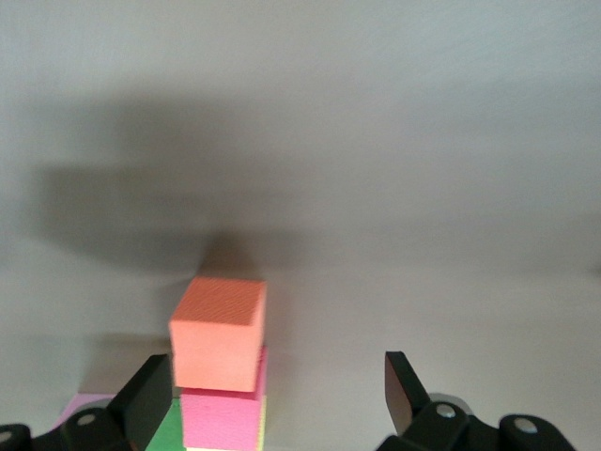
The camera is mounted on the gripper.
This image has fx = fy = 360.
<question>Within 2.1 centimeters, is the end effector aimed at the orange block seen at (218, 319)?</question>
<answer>no</answer>
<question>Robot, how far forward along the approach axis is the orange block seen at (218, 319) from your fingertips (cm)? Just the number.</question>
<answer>7.8</answer>
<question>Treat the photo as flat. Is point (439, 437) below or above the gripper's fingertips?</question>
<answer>below</answer>
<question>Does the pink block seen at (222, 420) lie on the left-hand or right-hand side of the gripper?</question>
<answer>left</answer>
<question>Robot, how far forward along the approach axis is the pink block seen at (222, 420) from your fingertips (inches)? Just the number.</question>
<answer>3.6</answer>
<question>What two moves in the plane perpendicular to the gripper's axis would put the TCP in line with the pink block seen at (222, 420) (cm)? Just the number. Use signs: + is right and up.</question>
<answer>(-4.8, -9.4)</answer>
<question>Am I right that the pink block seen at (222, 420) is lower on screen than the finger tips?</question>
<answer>yes</answer>
